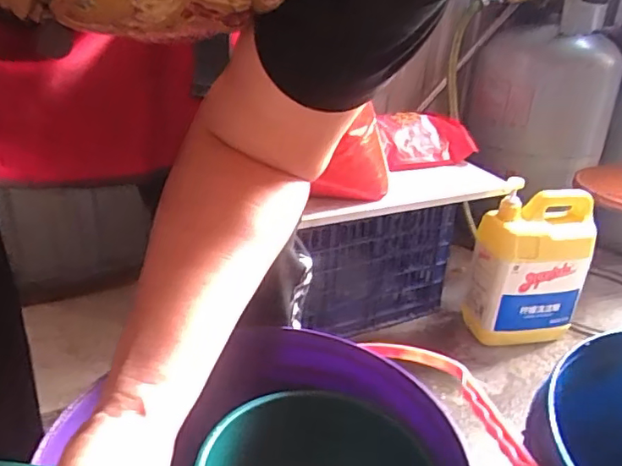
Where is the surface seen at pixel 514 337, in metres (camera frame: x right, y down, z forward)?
(0.403, 0.208, 1.111)

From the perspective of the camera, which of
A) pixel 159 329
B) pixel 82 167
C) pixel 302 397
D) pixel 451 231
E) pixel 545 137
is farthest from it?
pixel 545 137

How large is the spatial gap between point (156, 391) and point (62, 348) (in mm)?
856

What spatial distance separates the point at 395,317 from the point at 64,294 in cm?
68.2

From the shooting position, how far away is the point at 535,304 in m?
1.068

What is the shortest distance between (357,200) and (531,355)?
461 mm

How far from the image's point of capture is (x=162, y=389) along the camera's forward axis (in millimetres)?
298

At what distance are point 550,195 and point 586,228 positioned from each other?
0.284ft

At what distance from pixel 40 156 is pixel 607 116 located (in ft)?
4.137

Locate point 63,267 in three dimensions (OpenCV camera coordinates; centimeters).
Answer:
(-51.3, 7.2, 115.1)

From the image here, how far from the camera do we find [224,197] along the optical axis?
0.351 metres

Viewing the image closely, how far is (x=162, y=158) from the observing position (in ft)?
1.434

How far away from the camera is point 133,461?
0.267m

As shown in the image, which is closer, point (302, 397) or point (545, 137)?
point (302, 397)

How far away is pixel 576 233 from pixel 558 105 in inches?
14.85

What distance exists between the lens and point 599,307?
124.5 centimetres

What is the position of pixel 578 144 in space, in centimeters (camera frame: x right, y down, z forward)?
(61.2, -20.4, 127.9)

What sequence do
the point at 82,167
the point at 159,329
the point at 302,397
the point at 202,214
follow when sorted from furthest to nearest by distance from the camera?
1. the point at 302,397
2. the point at 82,167
3. the point at 202,214
4. the point at 159,329

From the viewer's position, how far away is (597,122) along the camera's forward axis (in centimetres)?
128.5

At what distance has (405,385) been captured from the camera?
46.0 cm

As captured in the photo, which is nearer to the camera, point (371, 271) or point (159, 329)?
point (159, 329)

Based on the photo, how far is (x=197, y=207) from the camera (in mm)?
355

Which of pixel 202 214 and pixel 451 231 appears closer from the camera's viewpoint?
pixel 202 214
